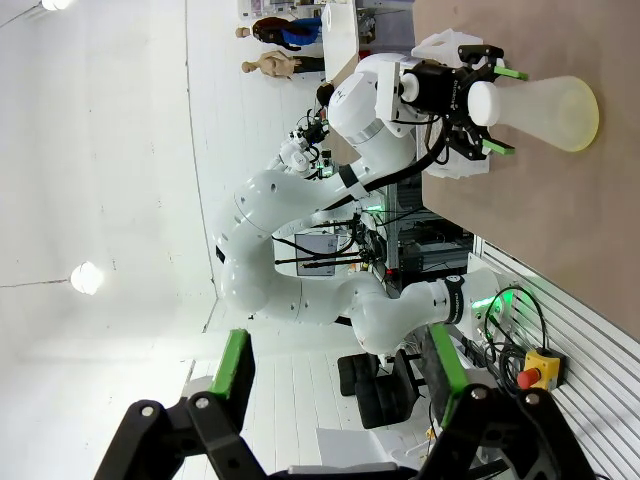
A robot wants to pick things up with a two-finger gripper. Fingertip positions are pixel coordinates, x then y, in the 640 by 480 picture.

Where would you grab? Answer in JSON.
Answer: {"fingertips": [[495, 75], [505, 135]]}

